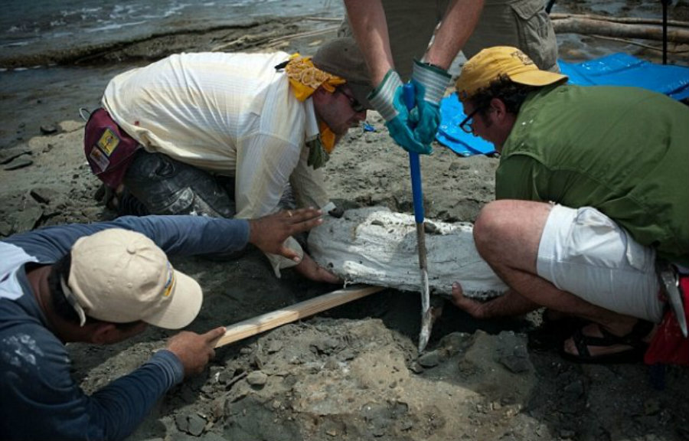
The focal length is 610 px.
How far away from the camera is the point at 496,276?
2662 millimetres

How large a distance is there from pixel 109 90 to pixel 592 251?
2.45 m

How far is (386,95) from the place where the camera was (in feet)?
7.91

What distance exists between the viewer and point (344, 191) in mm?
3764

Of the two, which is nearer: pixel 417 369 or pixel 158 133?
pixel 417 369

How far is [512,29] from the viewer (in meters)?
3.02

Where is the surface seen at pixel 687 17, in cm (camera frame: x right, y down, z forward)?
(387, -229, 689)

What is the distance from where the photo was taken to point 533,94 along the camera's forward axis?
233cm

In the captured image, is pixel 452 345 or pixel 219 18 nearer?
pixel 452 345

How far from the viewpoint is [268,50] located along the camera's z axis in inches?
270

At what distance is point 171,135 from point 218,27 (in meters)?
5.69

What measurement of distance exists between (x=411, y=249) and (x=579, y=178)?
0.95 m

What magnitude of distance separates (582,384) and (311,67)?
5.66ft

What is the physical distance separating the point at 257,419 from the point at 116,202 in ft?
5.94

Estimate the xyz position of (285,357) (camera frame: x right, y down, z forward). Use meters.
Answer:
(-0.25, 0.58, 2.60)

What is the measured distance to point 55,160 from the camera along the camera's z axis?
177 inches

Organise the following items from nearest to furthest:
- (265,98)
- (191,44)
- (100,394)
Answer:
(100,394)
(265,98)
(191,44)

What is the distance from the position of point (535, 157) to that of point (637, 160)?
33 centimetres

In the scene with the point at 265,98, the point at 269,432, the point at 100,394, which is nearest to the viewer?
the point at 100,394

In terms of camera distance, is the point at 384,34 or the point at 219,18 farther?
the point at 219,18

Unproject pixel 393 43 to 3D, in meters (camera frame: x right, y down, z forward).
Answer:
(0.26, -0.94, 3.23)

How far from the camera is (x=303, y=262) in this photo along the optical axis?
2.98 metres

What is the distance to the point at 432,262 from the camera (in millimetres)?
2826
